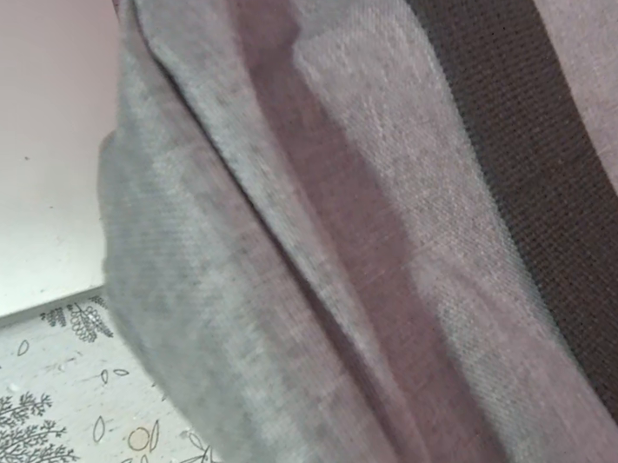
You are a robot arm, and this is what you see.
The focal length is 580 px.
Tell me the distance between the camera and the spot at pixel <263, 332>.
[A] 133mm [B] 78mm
B
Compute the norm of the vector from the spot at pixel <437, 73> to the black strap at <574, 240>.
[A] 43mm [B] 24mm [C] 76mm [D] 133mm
A
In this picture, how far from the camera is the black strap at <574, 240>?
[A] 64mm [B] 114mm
B
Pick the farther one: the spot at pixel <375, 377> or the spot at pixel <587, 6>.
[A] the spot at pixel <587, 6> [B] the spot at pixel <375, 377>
A
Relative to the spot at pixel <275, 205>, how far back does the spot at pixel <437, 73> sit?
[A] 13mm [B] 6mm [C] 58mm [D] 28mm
D
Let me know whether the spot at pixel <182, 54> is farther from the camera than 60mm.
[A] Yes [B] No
A
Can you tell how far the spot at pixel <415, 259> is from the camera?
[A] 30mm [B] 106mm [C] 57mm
B
